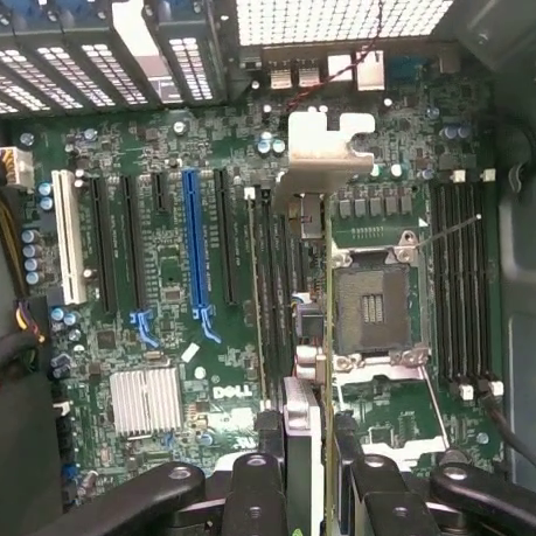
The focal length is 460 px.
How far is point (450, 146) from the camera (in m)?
0.311
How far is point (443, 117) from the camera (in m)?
0.310
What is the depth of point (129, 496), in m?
0.089
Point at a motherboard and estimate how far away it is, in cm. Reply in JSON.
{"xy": [185, 291], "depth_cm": 30.9}
